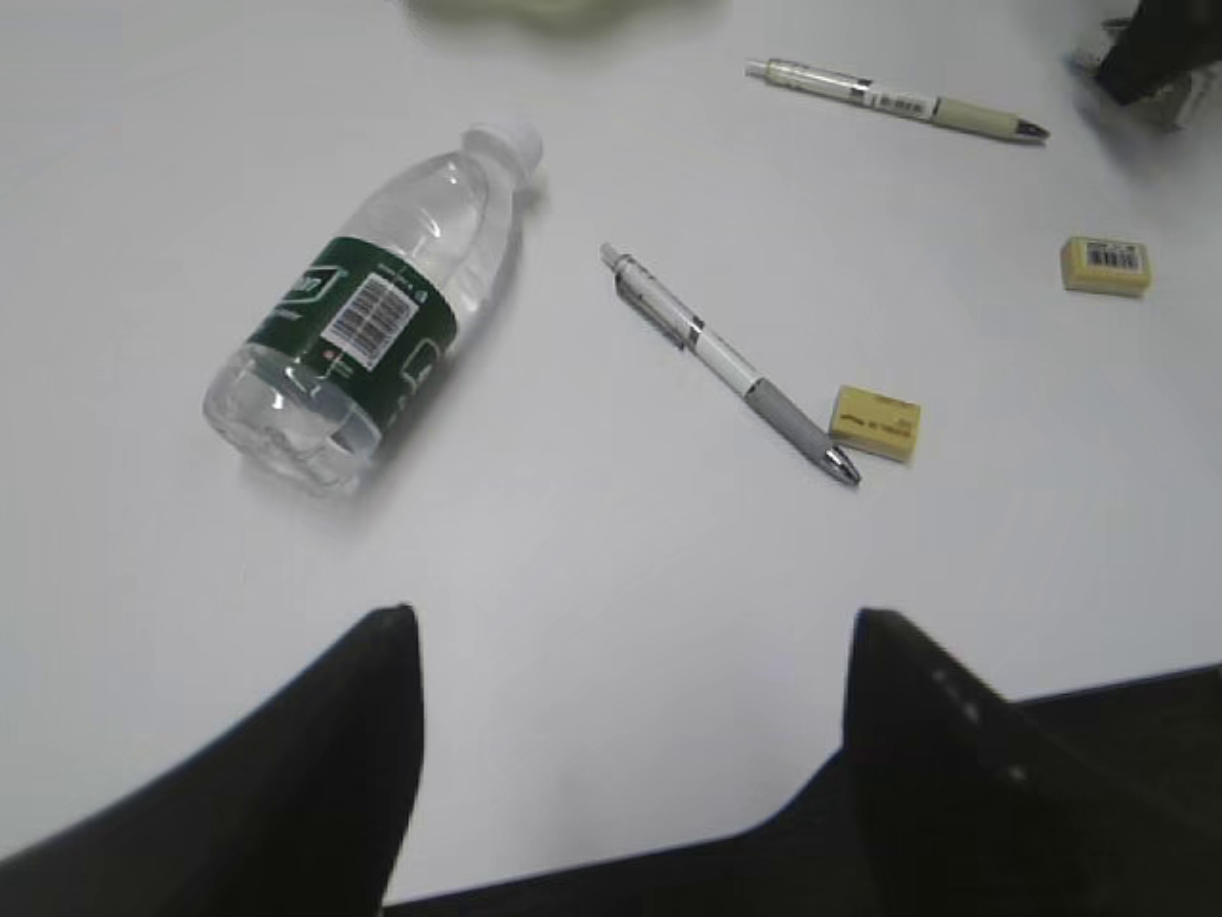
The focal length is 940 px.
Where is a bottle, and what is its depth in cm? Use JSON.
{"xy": [392, 297], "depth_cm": 33.4}
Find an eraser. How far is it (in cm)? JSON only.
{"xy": [881, 425], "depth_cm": 36.8}
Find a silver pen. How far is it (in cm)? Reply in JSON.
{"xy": [638, 287], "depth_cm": 39.8}
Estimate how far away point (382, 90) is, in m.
0.459
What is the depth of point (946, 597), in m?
0.346
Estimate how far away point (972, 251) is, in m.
0.422
